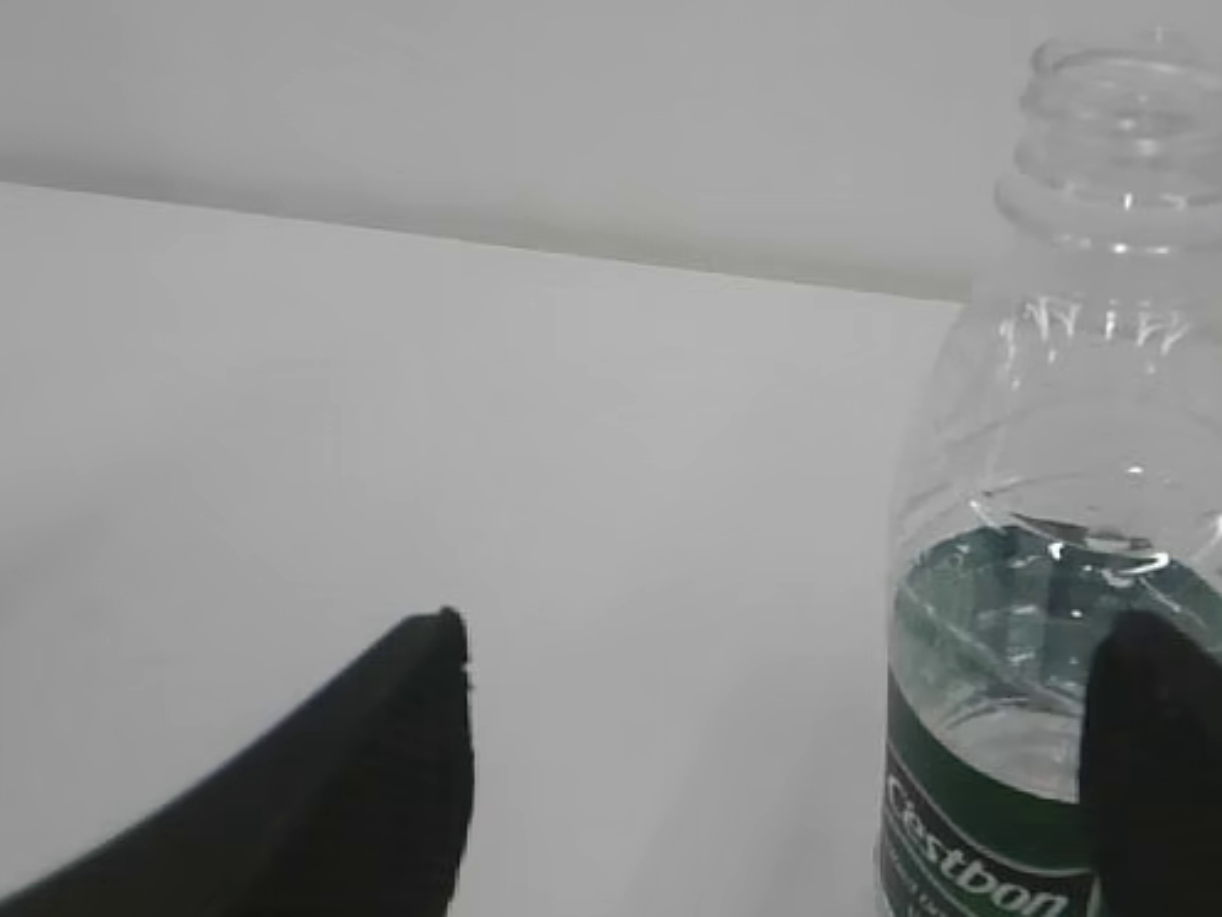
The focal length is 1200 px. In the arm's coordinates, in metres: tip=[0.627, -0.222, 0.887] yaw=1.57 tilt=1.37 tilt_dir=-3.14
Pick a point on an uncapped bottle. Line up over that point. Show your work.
Uncapped bottle: pixel (1085, 574)
Spot straight below the gripper: below the picture
Error right in the picture ≈ 0.044 m
Error up in the picture ≈ 0.036 m
Picture right, in the arm's axes = (cos(yaw), sin(yaw)) = (cos(1.57), sin(1.57)) = (0.001, 1.000)
Picture up, in the arm's axes = (-sin(yaw), cos(yaw)) = (-1.000, 0.001)
Move = error right * picture right + error up * picture up = 0.044 * (0.001, 1.000) + 0.036 * (-1.000, 0.001) = (-0.036, 0.044) m
New position = tip + move = (0.627, -0.222) + (-0.036, 0.044) = (0.591, -0.178) m
Length of the move = sqrt((-0.036)^2 + 0.044^2) = 0.057 m
Lined up to begin with (within 0.02 m)? 0.057 >= 0.02, so no
